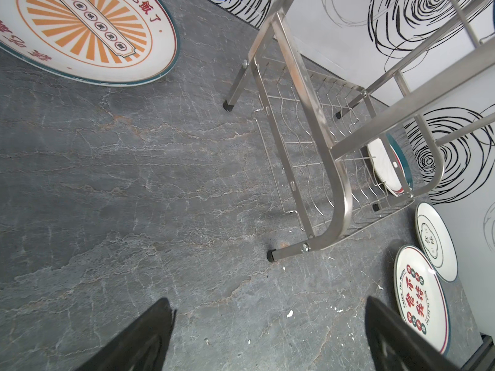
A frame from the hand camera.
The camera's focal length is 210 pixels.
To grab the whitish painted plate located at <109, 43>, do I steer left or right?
left
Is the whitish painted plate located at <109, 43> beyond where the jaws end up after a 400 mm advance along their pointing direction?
Nope.
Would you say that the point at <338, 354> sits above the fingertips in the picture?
Nope.
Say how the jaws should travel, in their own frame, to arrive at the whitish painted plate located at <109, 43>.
197 mm to the left; 123 mm up; 250 mm forward.
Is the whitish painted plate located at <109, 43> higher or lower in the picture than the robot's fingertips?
Higher.
